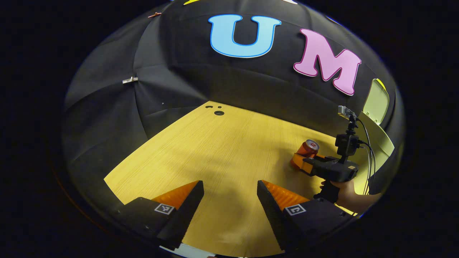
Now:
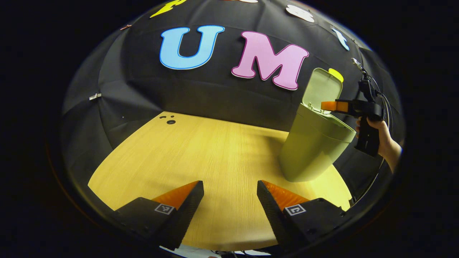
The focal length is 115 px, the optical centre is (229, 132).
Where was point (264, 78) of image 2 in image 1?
[325, 78]
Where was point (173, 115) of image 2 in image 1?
[221, 106]
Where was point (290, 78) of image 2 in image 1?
[348, 83]
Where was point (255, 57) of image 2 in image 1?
[317, 56]
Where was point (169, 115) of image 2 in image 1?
[216, 105]
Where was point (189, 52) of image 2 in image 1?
[246, 40]
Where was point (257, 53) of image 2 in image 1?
[318, 52]
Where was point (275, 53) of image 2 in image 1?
[335, 55]
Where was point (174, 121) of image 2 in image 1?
[222, 112]
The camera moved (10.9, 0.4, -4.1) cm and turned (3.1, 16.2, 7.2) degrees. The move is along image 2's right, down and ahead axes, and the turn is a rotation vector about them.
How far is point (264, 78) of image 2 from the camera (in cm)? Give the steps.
In image 1: (325, 78)
Lens distortion: too large to triangulate
Estimated depth ≈ 48.3 cm
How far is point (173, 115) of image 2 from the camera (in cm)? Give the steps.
In image 1: (221, 106)
Lens distortion: too large to triangulate
Estimated depth ≈ 69.0 cm
